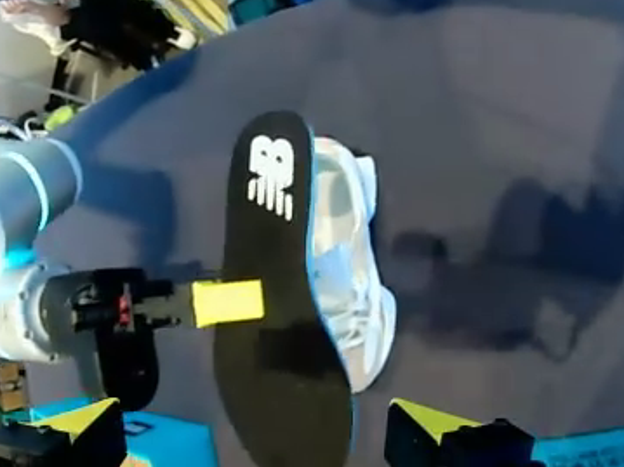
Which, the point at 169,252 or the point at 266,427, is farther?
the point at 169,252

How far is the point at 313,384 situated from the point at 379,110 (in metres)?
0.361

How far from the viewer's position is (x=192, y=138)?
21.82 inches

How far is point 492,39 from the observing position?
400mm

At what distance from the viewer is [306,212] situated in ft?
0.708

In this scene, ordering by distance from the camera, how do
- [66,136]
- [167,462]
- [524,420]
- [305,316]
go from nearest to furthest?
[305,316] < [524,420] < [167,462] < [66,136]

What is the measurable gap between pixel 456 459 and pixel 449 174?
39.8 centimetres

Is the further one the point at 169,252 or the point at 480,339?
the point at 169,252

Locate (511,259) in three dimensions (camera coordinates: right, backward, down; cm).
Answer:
(23.5, -38.5, 2.5)

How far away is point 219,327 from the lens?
0.735 feet

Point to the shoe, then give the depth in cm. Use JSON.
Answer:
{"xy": [355, 261], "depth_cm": 34.3}

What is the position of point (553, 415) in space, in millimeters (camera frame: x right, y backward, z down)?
(311, -342, 210)

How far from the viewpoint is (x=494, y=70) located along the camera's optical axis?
15.75 inches

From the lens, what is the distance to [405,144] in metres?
0.438

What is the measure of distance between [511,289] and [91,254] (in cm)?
71.5

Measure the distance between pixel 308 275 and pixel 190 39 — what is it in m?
1.733

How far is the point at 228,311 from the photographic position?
8.22 inches

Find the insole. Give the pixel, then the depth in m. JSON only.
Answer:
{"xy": [285, 313], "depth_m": 0.212}

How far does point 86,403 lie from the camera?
0.584 m
